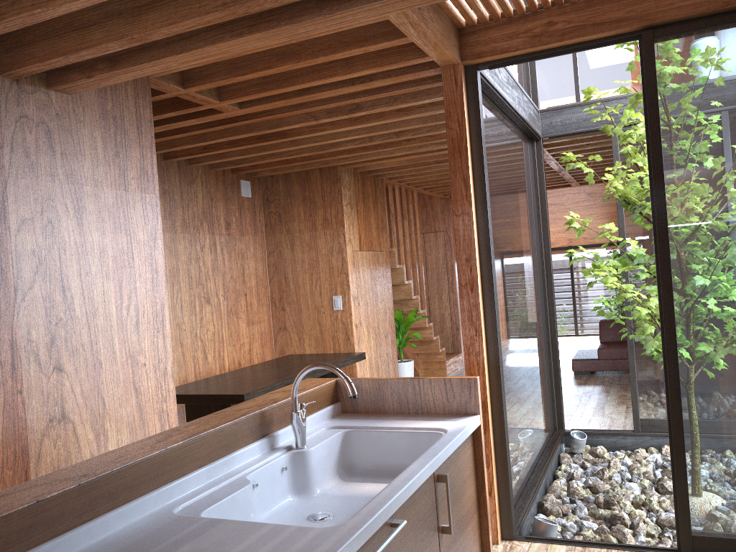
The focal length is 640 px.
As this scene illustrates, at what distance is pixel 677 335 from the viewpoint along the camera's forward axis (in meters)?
2.73

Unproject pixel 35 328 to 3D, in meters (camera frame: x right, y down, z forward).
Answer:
(-1.20, 0.17, 2.22)

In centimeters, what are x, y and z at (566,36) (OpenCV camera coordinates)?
(83, -108, 283)

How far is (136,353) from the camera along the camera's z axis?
8.69 feet

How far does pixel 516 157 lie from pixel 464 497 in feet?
8.91

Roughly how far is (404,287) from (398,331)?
1.70ft

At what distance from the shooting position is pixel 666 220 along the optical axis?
8.90 ft

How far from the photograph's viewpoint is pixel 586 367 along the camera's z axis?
725 cm

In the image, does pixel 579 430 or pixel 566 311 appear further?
pixel 566 311

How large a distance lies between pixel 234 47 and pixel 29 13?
593 millimetres

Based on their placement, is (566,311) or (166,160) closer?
(166,160)

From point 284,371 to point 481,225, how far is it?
6.35 ft

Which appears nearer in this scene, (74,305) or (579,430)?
(74,305)

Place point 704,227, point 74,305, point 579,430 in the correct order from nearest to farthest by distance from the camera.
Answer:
1. point 74,305
2. point 704,227
3. point 579,430

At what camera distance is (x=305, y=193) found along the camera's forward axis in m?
5.72

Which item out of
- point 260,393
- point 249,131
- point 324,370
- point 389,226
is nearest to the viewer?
point 260,393

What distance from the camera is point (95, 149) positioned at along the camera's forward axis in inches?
99.4

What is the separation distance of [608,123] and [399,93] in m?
2.05

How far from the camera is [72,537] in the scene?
131cm

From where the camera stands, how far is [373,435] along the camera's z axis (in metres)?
2.19

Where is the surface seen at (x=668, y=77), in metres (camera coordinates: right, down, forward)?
(1.23, -0.86, 2.71)

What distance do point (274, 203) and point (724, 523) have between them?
4334mm

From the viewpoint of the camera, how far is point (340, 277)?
5611 millimetres
